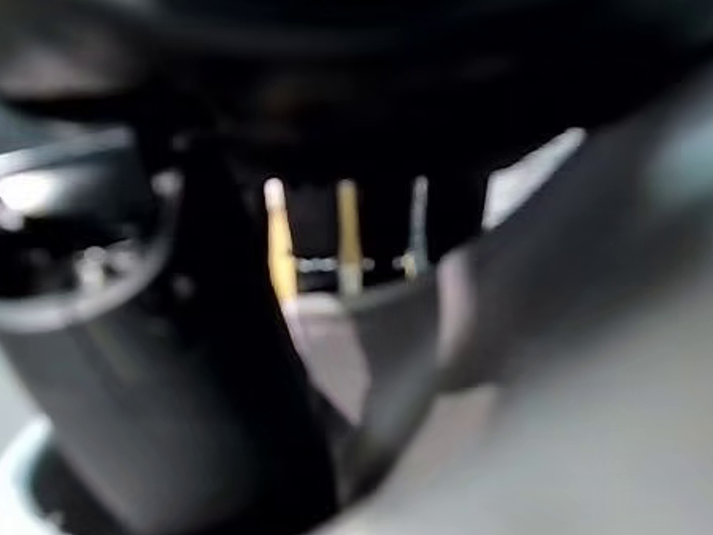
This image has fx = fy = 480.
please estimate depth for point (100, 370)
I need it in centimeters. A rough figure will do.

6 centimeters

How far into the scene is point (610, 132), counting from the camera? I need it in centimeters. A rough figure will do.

9 centimeters

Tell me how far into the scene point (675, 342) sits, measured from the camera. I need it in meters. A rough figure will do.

0.08 meters

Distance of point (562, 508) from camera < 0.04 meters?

no

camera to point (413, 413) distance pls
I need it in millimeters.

90 millimeters

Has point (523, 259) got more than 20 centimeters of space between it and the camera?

no

